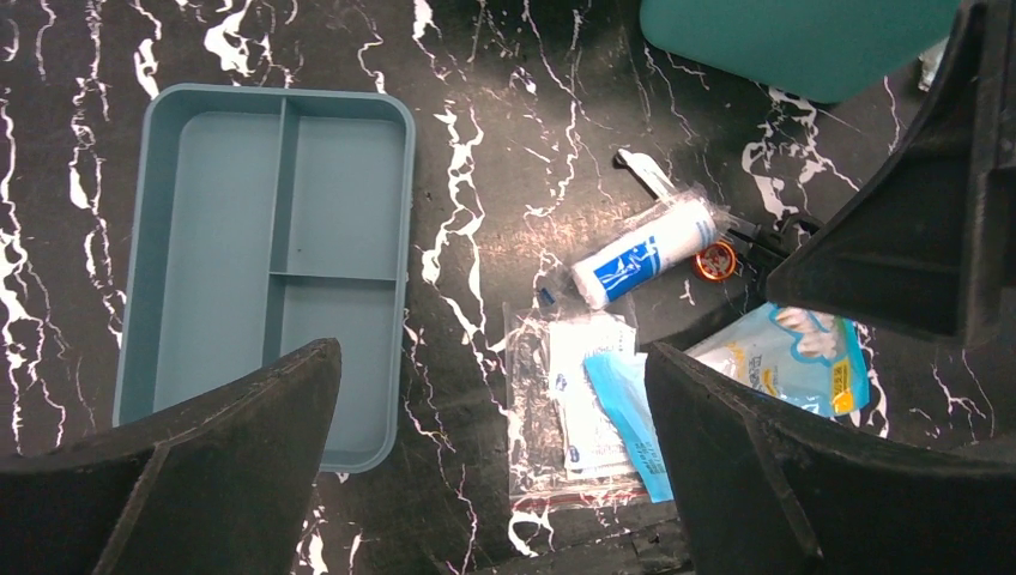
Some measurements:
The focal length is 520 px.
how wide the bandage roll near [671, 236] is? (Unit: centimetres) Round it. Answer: ~3 centimetres
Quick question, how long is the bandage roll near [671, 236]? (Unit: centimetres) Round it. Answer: ~9 centimetres
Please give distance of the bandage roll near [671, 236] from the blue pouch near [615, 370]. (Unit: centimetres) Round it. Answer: ~8 centimetres
